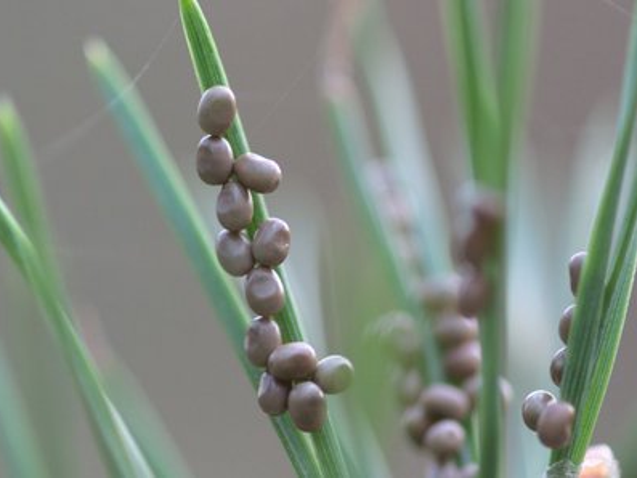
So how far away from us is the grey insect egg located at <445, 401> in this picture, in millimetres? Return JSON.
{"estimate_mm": 70}
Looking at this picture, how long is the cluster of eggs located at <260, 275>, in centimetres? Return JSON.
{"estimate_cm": 1.2}
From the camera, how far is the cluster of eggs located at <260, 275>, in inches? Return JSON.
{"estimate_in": 2.2}
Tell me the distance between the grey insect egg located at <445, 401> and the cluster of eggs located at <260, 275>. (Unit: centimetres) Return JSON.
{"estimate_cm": 1.6}
